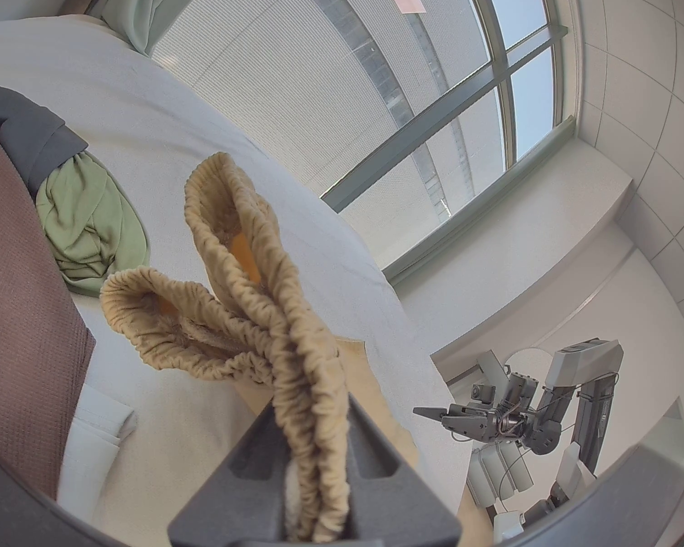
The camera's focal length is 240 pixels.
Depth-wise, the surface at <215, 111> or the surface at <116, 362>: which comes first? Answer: the surface at <116, 362>
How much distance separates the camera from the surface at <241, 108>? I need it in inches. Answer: about 35.1 inches
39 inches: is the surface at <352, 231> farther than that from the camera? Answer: yes
